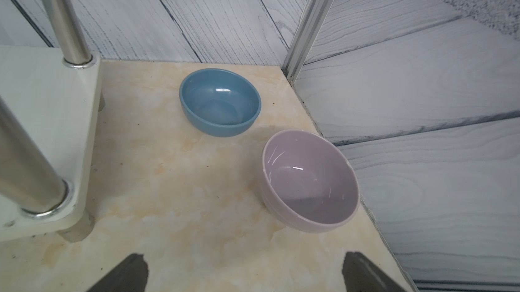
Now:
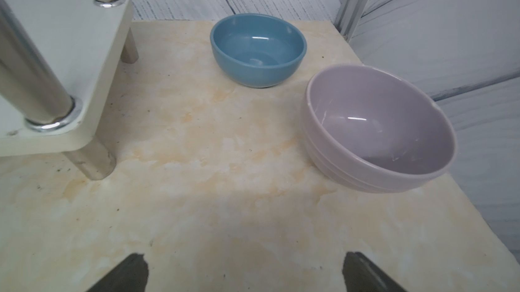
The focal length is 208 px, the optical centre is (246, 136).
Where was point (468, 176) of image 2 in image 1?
[375, 200]
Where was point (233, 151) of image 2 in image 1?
[203, 199]
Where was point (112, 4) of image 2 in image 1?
[83, 65]
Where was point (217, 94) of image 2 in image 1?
[186, 143]
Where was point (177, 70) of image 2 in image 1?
[146, 118]
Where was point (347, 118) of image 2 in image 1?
[292, 168]
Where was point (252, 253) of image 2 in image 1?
[222, 290]
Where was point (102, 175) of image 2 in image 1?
[83, 236]
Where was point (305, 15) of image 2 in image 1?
[259, 59]
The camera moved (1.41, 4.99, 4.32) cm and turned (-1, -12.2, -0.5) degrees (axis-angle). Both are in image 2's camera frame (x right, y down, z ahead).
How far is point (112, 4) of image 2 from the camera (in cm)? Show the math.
In image 1: (83, 65)
Lens distortion: small, but non-square pixels can throw off triangulation
Depth ≈ 21.0 cm
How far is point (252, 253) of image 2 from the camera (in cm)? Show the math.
In image 1: (222, 290)
Lens distortion: small, but non-square pixels can throw off triangulation
Depth ≈ 15.3 cm
